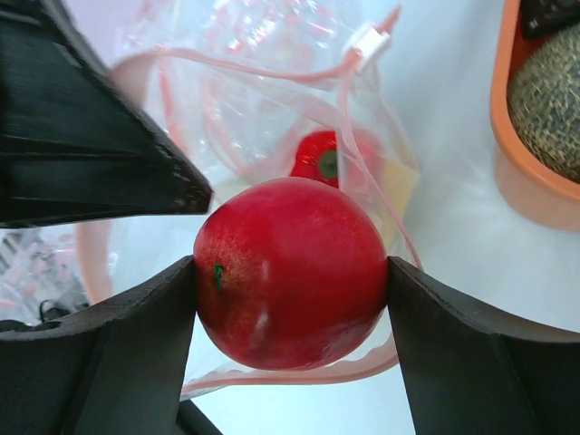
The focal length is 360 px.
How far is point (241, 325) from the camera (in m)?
0.118
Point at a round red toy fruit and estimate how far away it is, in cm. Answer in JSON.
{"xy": [290, 272], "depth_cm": 11.3}
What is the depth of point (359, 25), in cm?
46.8
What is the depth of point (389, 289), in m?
0.143
